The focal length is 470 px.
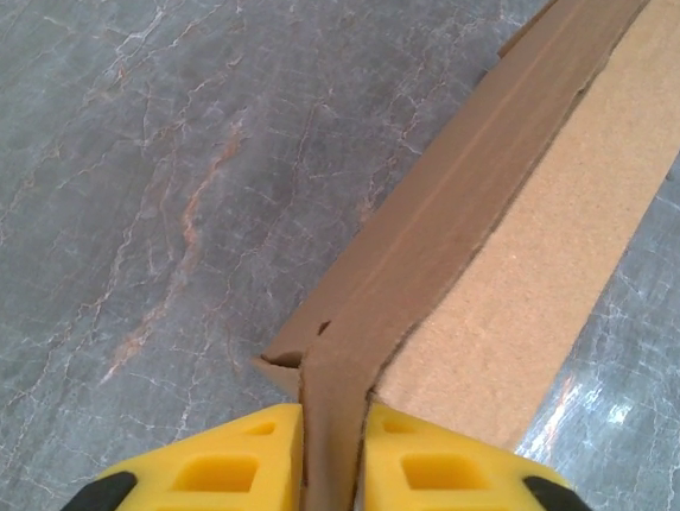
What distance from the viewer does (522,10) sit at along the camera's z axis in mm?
377

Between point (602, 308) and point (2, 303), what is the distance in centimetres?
37.6

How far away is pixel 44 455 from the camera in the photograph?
0.24 meters

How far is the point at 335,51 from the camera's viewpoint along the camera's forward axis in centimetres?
33.6

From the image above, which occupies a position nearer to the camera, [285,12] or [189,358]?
[189,358]

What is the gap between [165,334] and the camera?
0.878 ft

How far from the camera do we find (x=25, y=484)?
9.33 inches

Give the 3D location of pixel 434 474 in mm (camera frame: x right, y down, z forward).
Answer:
(15, 34, 72)

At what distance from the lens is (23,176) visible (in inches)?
10.81

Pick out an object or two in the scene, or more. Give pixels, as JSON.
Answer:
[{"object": "box", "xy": [507, 263]}]

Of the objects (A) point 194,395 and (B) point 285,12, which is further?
(B) point 285,12

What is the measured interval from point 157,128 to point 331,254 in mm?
140

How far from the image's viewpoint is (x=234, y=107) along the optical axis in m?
0.31

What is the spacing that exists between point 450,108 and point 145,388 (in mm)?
275

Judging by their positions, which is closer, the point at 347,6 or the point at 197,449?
the point at 197,449

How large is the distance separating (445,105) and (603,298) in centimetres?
17.4

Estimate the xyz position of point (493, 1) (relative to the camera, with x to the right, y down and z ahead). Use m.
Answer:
(0.122, -0.203, 0.374)

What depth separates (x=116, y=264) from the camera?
0.27 metres
